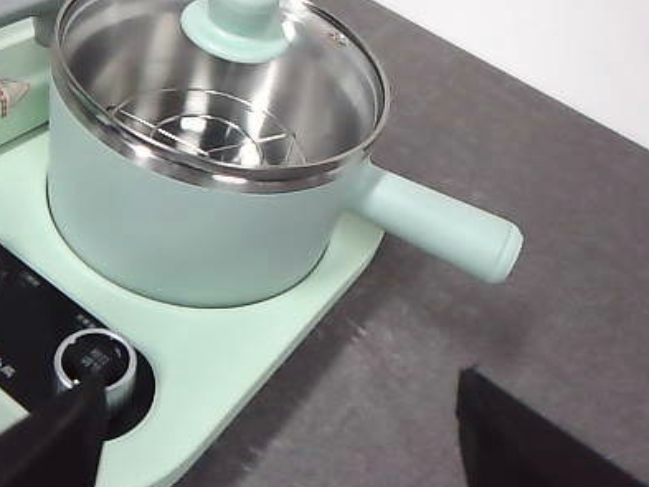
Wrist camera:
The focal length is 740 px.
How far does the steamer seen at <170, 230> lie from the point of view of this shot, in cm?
It's roughly 31.6 centimeters from the lens.
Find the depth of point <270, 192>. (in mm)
Looks like 306 millimeters.
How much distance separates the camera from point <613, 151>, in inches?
It's roughly 26.6 inches from the lens.
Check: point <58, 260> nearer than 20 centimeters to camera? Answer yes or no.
no
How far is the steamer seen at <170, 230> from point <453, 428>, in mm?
It comes to 203 millimeters.
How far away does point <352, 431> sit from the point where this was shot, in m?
The depth is 0.400 meters.
